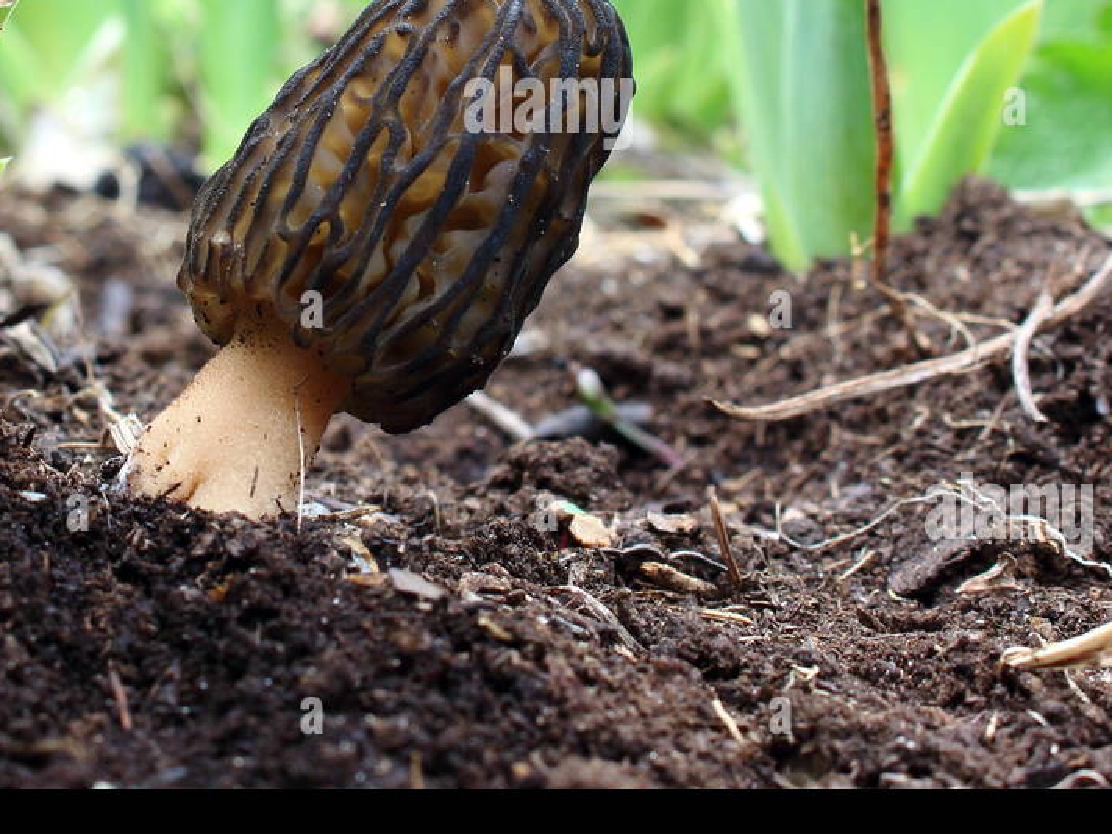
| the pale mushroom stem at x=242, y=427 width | 2 centimeters |
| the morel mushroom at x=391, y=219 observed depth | 31 centimeters |
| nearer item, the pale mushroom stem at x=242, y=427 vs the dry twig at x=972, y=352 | the pale mushroom stem |
